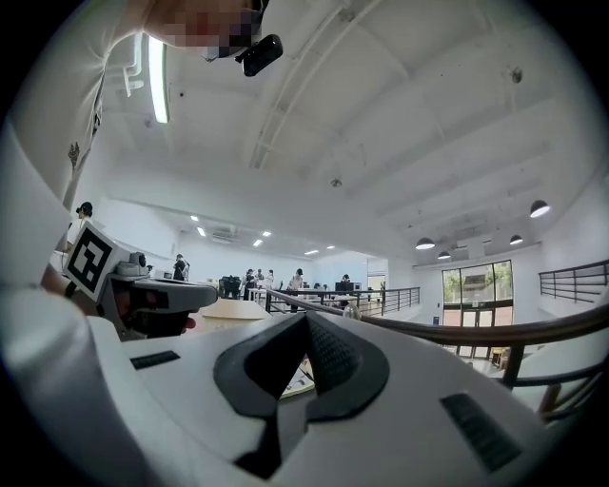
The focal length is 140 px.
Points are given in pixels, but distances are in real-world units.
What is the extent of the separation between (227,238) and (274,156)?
4954 millimetres

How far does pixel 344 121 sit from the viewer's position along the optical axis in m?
1.96

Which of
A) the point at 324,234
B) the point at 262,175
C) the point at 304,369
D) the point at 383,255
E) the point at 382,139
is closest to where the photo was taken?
the point at 304,369

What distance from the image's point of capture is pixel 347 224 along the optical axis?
4091mm

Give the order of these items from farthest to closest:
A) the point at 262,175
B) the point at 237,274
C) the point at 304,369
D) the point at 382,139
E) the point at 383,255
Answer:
the point at 237,274, the point at 383,255, the point at 262,175, the point at 382,139, the point at 304,369

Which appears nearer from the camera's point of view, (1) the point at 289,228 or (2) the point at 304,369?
(2) the point at 304,369

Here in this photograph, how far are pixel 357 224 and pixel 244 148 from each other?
360.5 cm

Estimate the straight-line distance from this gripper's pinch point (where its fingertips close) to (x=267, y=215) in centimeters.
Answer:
303.6

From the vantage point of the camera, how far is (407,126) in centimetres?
181.9

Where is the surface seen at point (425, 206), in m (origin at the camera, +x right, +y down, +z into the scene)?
(3.776, -1.110, 3.685)

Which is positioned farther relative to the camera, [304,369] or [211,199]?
[211,199]

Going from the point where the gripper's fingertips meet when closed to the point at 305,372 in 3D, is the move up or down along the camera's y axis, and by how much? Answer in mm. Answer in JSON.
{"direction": "down", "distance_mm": 576}

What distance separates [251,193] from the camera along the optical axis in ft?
9.27

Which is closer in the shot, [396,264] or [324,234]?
[324,234]

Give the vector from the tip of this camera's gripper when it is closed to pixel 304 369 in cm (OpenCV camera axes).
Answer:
(-0.2, 58.5, 47.3)

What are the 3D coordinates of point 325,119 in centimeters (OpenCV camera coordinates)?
(33.6, -205.1, 195.8)

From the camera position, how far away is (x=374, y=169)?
299.0 cm

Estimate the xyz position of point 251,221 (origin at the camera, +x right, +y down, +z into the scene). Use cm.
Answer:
(-108.9, -42.3, 277.9)

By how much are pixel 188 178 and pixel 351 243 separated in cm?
430.8

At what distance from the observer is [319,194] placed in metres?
3.66

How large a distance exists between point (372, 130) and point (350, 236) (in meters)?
2.76

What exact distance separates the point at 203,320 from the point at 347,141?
3497 mm

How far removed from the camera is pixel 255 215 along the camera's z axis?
2.83 m

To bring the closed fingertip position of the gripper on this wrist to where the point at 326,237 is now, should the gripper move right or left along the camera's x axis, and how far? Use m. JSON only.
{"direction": "right", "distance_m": 0.558}

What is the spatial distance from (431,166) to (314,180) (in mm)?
2846

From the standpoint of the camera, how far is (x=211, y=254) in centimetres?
614.4

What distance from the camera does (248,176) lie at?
2.82 metres
